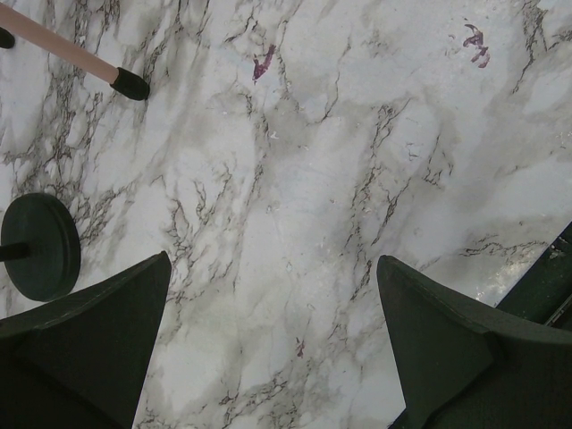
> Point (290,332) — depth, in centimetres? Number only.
25
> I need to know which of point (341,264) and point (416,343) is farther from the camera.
point (341,264)
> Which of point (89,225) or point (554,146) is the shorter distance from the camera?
point (554,146)
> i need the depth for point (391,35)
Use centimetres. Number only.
21
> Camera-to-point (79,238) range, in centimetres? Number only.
35
